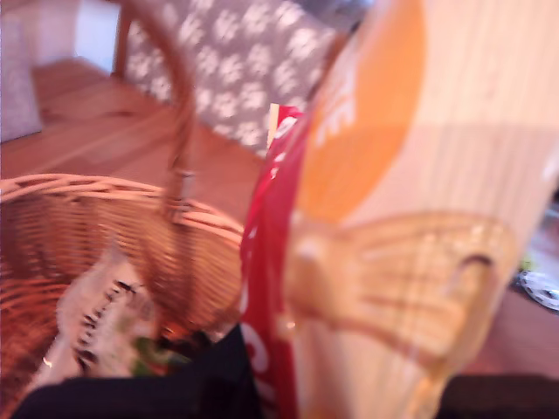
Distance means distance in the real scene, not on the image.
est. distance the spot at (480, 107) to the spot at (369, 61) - 1.8cm.
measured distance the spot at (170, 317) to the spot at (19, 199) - 12.1cm.
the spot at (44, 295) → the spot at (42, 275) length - 1.8cm.
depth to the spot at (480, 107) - 5.5cm.
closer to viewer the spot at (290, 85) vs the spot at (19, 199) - The spot at (19, 199).
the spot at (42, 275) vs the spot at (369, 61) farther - The spot at (42, 275).
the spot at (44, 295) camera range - 27.4cm.
